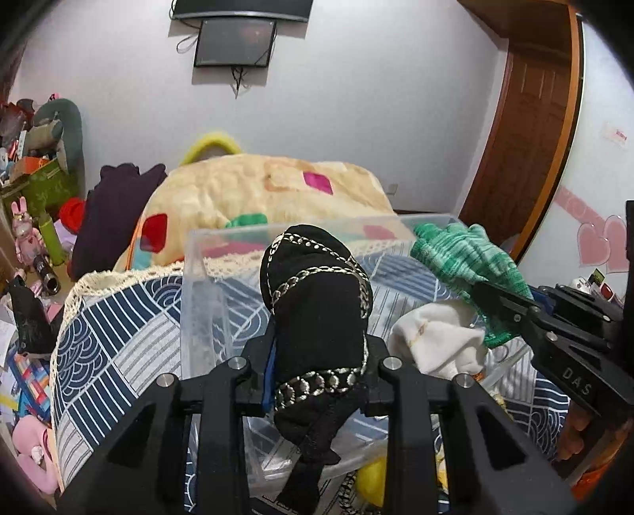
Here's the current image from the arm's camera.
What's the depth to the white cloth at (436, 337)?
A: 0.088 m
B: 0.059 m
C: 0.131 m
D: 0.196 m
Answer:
C
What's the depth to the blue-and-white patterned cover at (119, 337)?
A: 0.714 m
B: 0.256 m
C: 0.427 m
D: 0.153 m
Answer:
D
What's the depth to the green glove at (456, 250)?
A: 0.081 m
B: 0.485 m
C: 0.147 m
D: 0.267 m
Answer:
C
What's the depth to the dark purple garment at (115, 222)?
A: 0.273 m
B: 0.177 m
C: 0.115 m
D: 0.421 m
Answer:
D
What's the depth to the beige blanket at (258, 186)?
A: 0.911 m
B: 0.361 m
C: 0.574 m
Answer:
C
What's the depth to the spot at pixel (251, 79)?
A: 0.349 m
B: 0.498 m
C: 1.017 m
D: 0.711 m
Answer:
C
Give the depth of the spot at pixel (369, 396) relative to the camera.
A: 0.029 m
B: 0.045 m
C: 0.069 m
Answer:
C
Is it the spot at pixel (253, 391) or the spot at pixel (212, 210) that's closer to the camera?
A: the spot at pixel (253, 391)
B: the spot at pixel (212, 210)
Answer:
A
